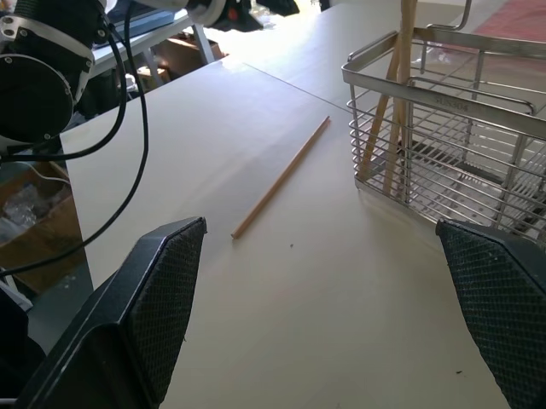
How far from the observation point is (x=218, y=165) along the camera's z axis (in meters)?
0.442

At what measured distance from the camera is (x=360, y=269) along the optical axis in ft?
0.930

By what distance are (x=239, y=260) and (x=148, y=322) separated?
261 millimetres

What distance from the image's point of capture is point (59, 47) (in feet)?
0.831

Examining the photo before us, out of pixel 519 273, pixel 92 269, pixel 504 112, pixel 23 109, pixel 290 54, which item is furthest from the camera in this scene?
pixel 290 54

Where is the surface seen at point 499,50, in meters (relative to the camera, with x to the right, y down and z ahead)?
(0.160, -0.106, 0.230)

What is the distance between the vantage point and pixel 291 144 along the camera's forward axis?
0.438 m

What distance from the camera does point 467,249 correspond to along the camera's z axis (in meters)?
0.085

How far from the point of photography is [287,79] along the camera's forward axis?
57.7cm

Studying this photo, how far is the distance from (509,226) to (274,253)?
0.189 m

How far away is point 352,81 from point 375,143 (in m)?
0.121

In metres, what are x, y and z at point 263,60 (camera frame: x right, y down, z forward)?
(-0.011, -0.284, 0.665)

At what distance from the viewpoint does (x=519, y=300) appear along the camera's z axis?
0.217ft

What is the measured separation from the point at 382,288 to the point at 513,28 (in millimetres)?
464

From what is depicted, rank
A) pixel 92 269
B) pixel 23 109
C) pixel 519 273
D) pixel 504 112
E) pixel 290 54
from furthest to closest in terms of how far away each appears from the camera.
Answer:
pixel 290 54, pixel 92 269, pixel 23 109, pixel 504 112, pixel 519 273

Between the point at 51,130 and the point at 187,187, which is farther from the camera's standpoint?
the point at 187,187

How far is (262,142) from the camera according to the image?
0.457 m

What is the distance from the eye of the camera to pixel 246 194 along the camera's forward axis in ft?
1.274

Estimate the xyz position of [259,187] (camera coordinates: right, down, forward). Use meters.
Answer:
(-0.011, -0.020, 0.392)

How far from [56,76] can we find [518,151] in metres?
0.313

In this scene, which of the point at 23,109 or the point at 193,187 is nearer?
the point at 23,109

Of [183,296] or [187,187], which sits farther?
[187,187]

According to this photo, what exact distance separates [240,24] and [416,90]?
0.263m
